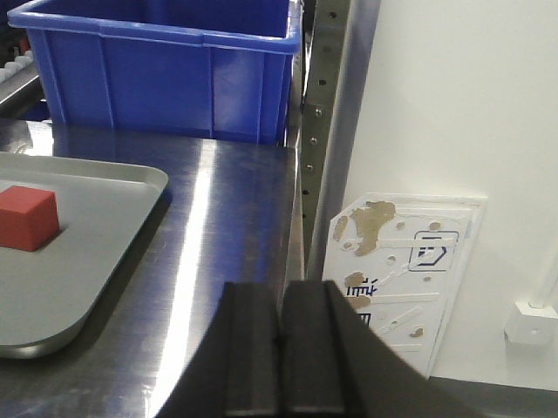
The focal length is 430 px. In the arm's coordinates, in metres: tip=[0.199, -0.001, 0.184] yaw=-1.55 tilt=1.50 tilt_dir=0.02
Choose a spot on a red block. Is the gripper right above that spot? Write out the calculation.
Red block: pixel (30, 224)
Where the gripper would land: (279, 301)
Error right in the image ≈ -0.175 m
Error up in the image ≈ 0.187 m
Image right, in the arm's axes = (cos(yaw), sin(yaw)) = (cos(-1.55), sin(-1.55)) = (0.021, -1.000)
Image up, in the arm's axes = (-sin(yaw), cos(yaw)) = (1.000, 0.021)
Move = error right × image right + error up × image up = -0.175 × (0.021, -1.000) + 0.187 × (1.000, 0.021) = (0.183, 0.179) m
Goal = tip + move = (0.199, -0.001) + (0.183, 0.179) = (0.382, 0.178) m
Distance to move = √(0.183² + 0.179²) = 0.256 m
Lined up (within 0.02 m)? 0.256 ≥ 0.02, so no
